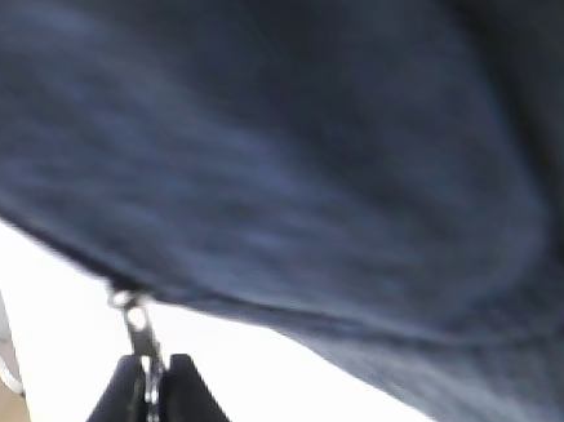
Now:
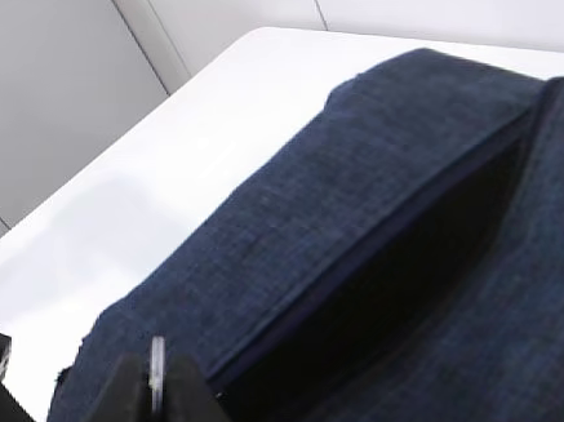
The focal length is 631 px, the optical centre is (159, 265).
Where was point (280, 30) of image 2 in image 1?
out of view
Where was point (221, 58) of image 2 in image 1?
out of view
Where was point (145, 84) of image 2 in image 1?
out of view
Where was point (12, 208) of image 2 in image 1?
out of view
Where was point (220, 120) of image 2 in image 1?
out of view
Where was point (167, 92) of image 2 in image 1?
out of view
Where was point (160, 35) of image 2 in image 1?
out of view
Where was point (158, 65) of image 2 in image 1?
out of view
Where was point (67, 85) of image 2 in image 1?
out of view
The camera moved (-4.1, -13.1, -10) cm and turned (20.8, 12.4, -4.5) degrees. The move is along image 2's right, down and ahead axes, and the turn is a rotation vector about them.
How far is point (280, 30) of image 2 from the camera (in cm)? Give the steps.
Same point in image 1: out of view, so can't triangulate
Estimated depth ~ 76.8 cm
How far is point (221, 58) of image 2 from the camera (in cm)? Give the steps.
Same point in image 1: out of view, so can't triangulate
Estimated depth ~ 80.4 cm
